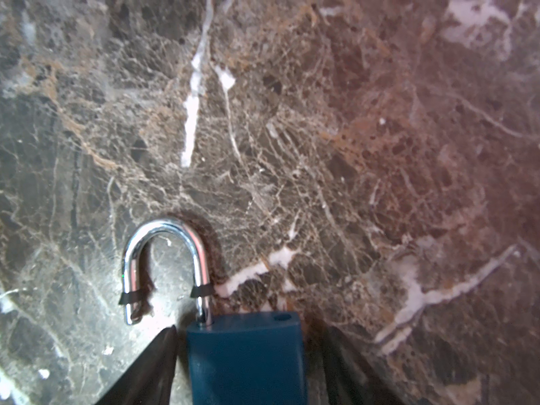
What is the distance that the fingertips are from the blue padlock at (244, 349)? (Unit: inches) 0.4in
